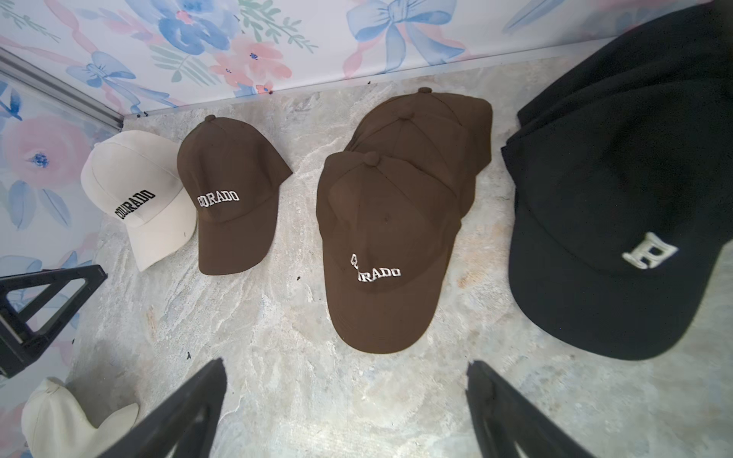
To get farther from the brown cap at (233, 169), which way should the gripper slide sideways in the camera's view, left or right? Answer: Right
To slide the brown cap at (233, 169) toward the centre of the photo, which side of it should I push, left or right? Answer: Left
